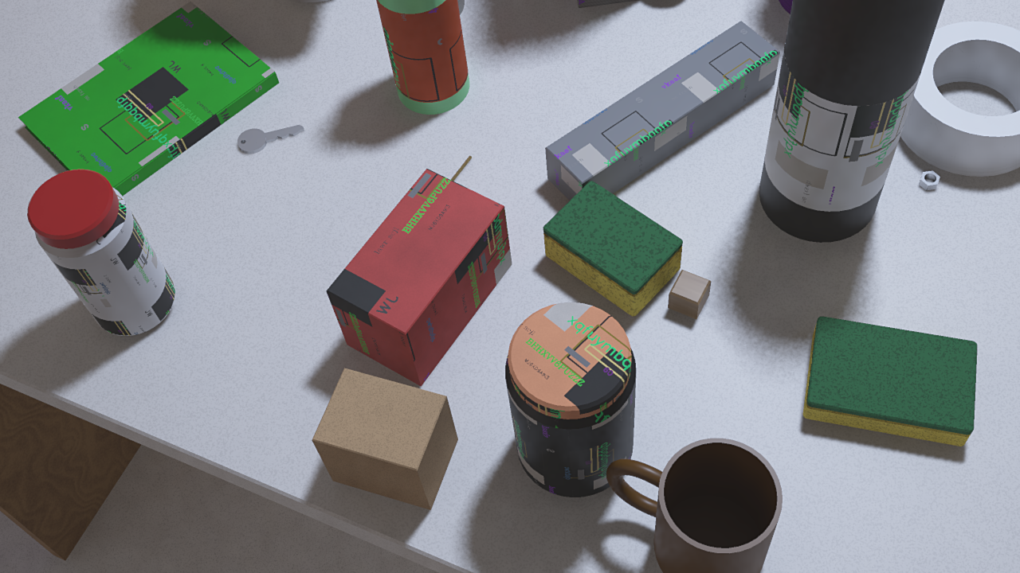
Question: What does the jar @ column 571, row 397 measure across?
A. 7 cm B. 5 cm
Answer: A.

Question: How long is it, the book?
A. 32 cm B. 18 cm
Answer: B.

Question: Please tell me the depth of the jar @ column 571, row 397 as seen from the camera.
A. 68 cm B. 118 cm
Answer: A.

